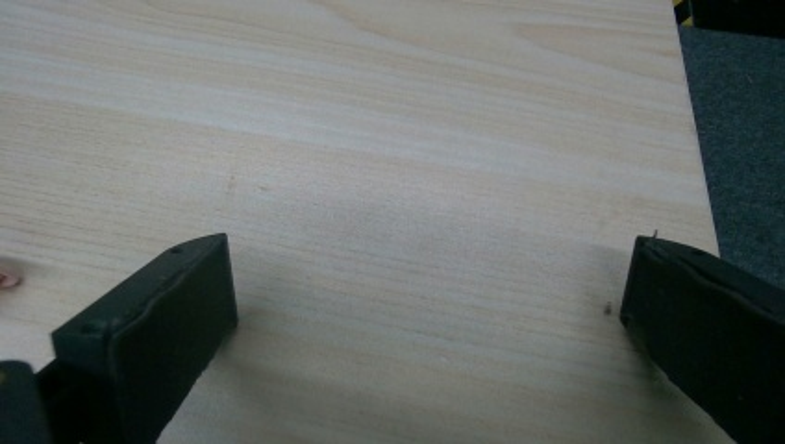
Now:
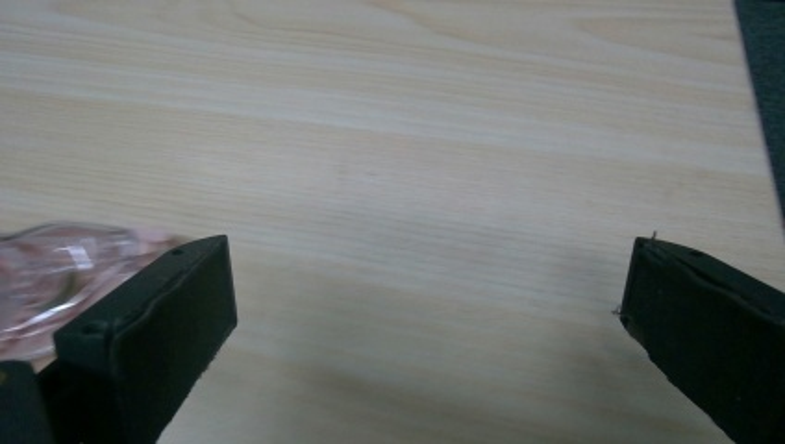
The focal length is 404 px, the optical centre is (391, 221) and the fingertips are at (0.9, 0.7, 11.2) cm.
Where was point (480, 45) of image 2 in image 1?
[407, 45]
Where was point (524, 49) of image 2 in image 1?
[456, 52]
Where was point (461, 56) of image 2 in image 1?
[385, 56]
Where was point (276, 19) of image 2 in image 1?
[177, 2]
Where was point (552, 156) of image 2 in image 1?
[477, 175]
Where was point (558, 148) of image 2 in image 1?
[484, 167]
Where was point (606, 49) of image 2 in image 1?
[544, 57]
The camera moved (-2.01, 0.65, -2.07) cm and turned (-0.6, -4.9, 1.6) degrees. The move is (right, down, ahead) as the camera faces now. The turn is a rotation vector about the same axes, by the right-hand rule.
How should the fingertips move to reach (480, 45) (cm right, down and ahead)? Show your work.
Match in image 1: (407, 45)
Lens distortion: small
With the camera's turn undone = (407, 45) rotated by (0.6, 4.9, -1.6) degrees = (437, 38)
Shift in x = 437 - 480 = -43 px
Pixels from centre = 437 - 391 = 46 px
Depth = (focal length * move right - pixels from centre * move ahead) / shift = (404 * (-2.01) - 46 * (-2.07)) / (-43) = (-812.04 - (-95.22)) / (-43) = -716.82 / (-43) = 16.7 cm
Right of the camera = (x - centre x) * depth / focal length = (480 - 391) * 16.7 / 404 = 3.7 cm
Down from the camera = (y - centre y) * depth / focal length = (45 - 221) * 16.7 / 404 = -7.3 cm
From the fingertips = (right, down, depth) - fingertips = (3.7, -7.3, 16.7) - (0.9, 0.7, 11.2) = (2.8, -8.0, 5.5) cm
Between the fingers? no
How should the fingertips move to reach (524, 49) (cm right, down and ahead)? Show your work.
Match in image 1: (456, 52)
Lens distortion: small
With the camera's turn undone = (456, 52) rotated by (0.6, 4.9, -1.6) degrees = (487, 42)
Shift in x = 487 - 524 = -37 px
Pixels from centre = 487 - 391 = 96 px
Depth = (focal length * move right - pixels from centre * move ahead) / shift = (404 * (-2.01) - 96 * (-2.07)) / (-37) = (-812.04 - (-198.72)) / (-37) = -613.32 / (-37) = 16.6 cm
Right of the camera = (x - centre x) * depth / focal length = (524 - 391) * 16.6 / 404 = 5.5 cm
Down from the camera = (y - centre y) * depth / focal length = (49 - 221) * 16.6 / 404 = -7.1 cm
From the fingertips = (right, down, depth) - fingertips = (5.5, -7.1, 16.6) - (0.9, 0.7, 11.2) = (4.6, -7.8, 5.4) cm
Between the fingers? no
